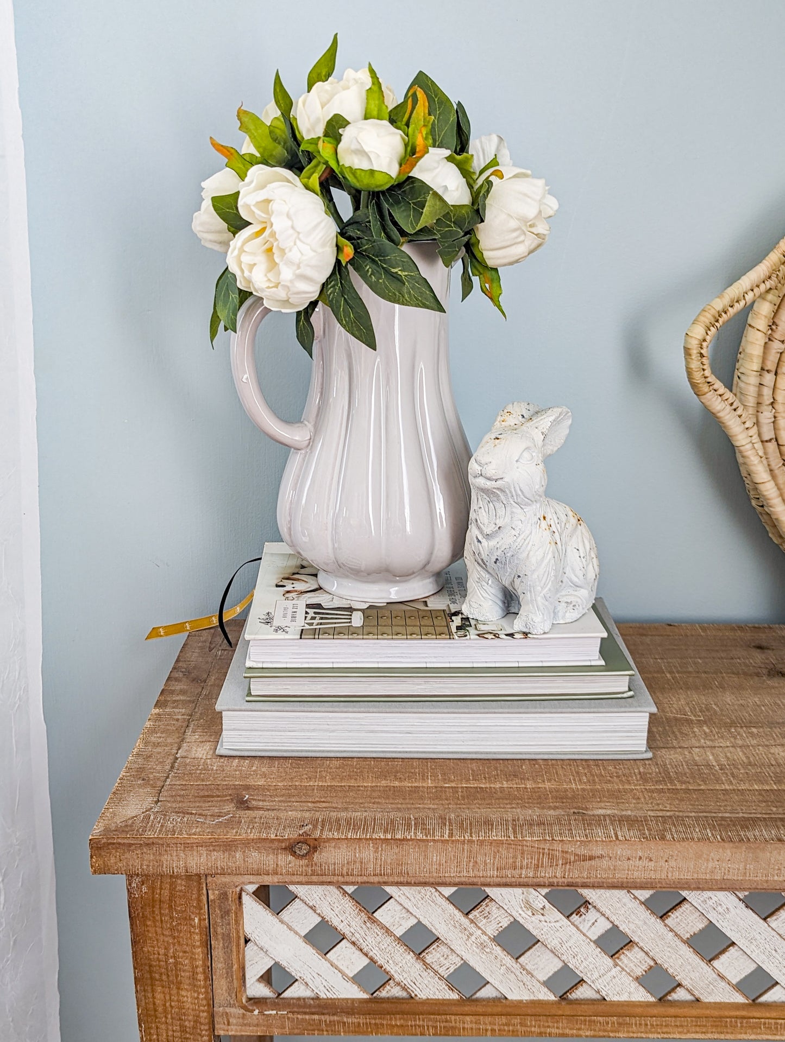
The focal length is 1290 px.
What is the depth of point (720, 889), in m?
0.745
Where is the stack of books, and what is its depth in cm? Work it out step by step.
Pixel: (422, 677)
Endpoints: (234, 662), (651, 699)
Apparent size = √((651 − 234)² + (699 − 662)²) = 419 px
True size ≈ 25.9 cm
Distance = focal length × true size ÷ apparent size = 1290 × 25.9 ÷ 419 = 79.7 cm
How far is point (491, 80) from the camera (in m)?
0.921
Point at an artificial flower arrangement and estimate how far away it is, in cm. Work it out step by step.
Pixel: (381, 189)
Endpoints: (193, 220), (543, 182)
Apparent size = √((543 − 193)² + (220 − 182)²) = 352 px
True size ≈ 20.5 cm
Distance = focal length × true size ÷ apparent size = 1290 × 20.5 ÷ 352 = 75.1 cm
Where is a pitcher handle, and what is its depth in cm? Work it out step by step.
Pixel: (251, 381)
Endpoints: (238, 312), (287, 447)
Apparent size = √((287 − 238)² + (447 − 312)²) = 144 px
True size ≈ 9.1 cm
Distance = focal length × true size ÷ apparent size = 1290 × 9.1 ÷ 144 = 81.5 cm
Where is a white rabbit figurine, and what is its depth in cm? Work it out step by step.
Pixel: (526, 526)
Endpoints: (515, 401), (534, 633)
Apparent size = √((534 − 515)² + (633 − 401)²) = 233 px
True size ≈ 14.4 cm
Distance = focal length × true size ÷ apparent size = 1290 × 14.4 ÷ 233 = 79.7 cm
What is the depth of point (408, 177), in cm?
74.7
